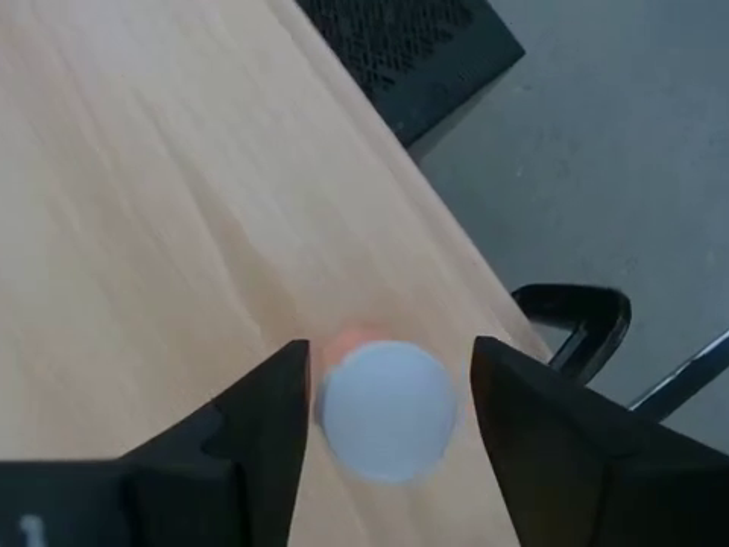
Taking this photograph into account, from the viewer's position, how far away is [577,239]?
96.2 centimetres

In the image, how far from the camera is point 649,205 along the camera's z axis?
0.99 m

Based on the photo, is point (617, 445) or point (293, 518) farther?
point (293, 518)

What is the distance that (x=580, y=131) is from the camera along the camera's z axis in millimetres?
970

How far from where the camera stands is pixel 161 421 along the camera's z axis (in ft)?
0.48

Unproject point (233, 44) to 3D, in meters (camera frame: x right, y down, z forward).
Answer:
(-0.040, -0.070, 0.151)

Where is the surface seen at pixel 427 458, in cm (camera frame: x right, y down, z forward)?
(1.2, 3.5, 9.3)

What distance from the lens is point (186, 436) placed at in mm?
63

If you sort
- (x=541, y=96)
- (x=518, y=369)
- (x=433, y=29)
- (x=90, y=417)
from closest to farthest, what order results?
(x=518, y=369), (x=90, y=417), (x=433, y=29), (x=541, y=96)

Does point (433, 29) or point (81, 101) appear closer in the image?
point (81, 101)

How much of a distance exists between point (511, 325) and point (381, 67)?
47.8 cm

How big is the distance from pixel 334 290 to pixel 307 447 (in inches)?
1.92

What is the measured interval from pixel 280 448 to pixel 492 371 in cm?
4.1

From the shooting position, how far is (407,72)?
57.0 cm

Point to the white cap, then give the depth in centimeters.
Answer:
(333, 418), 9.1 centimeters

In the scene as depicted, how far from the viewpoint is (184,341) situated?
0.15 metres

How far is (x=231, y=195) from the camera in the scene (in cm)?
15.0

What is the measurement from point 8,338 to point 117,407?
0.04 meters
